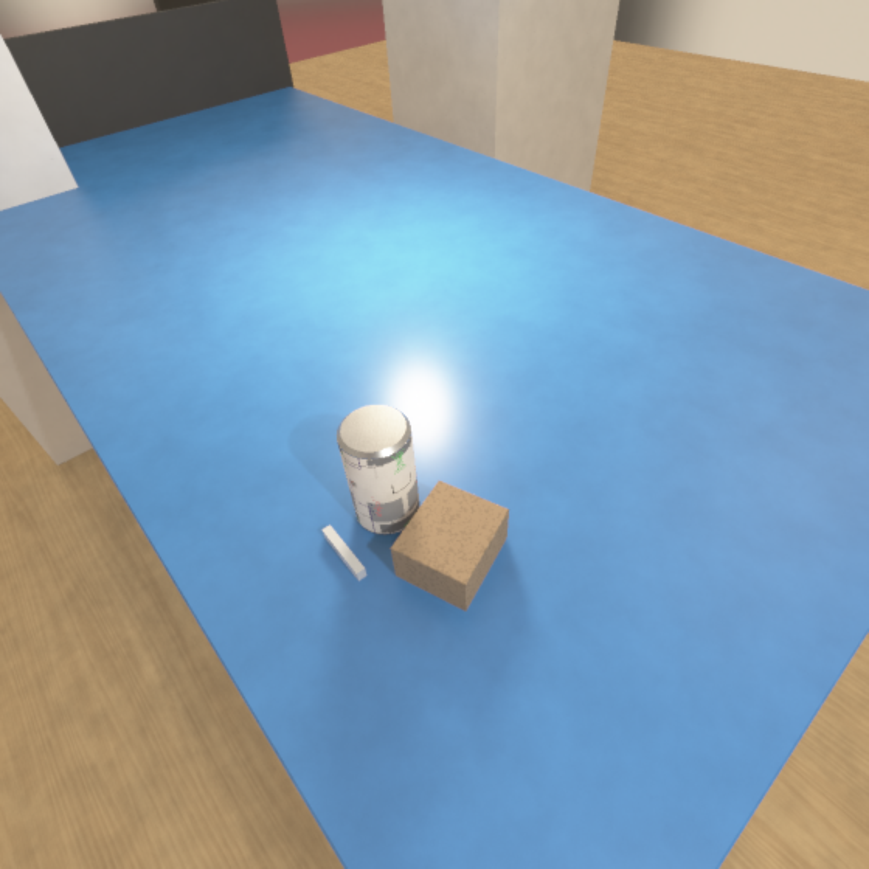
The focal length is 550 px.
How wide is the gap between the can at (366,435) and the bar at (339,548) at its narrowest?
26 mm
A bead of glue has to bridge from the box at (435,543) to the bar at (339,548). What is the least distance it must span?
28 mm
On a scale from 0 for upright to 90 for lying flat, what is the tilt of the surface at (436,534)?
90 deg
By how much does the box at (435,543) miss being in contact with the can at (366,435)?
15 mm
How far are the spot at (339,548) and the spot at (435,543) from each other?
102 mm
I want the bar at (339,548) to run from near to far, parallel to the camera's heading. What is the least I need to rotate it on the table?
36 deg
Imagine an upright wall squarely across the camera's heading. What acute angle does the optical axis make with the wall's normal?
46 deg
